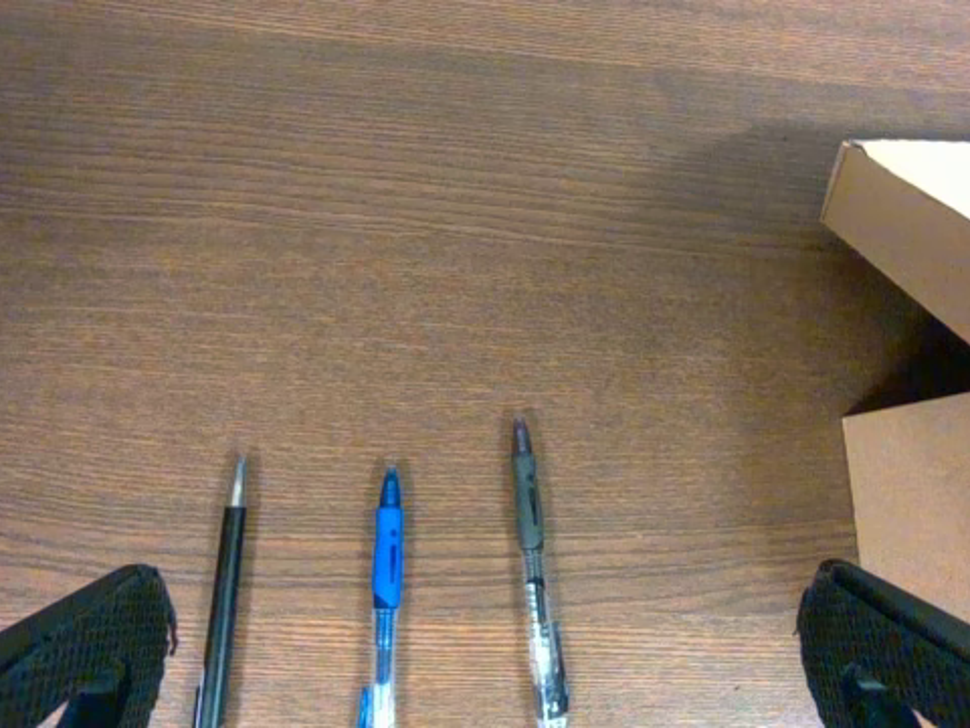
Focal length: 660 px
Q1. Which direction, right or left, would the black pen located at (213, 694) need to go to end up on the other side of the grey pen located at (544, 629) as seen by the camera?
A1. right

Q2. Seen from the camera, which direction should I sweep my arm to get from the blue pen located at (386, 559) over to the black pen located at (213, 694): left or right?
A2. left

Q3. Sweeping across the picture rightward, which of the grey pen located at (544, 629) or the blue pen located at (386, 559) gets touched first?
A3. the blue pen

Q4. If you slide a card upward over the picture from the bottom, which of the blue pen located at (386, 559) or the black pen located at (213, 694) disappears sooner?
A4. the black pen

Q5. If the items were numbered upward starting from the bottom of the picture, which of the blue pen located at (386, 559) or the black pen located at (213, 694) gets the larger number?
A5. the blue pen

